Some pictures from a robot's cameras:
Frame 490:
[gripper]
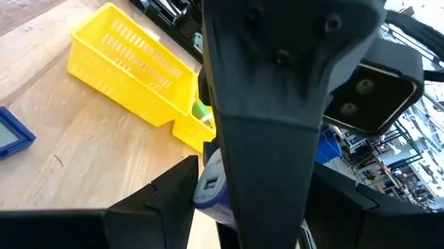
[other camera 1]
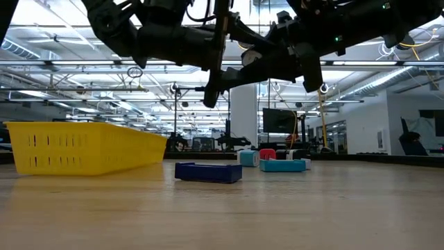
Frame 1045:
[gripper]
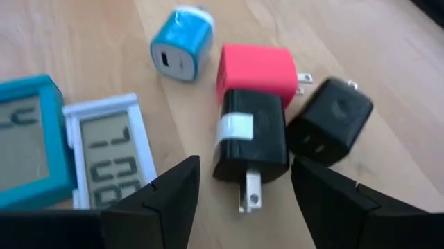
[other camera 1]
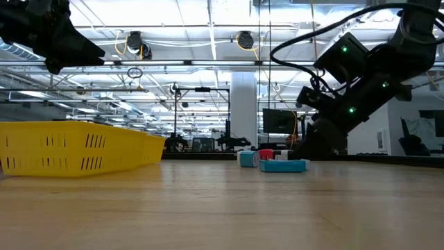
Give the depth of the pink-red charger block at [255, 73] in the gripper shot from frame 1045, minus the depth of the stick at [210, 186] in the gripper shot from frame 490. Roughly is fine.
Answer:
0.03 m
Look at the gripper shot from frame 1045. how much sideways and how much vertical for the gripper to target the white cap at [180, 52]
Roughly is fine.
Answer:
left 0.03 m and up 0.05 m
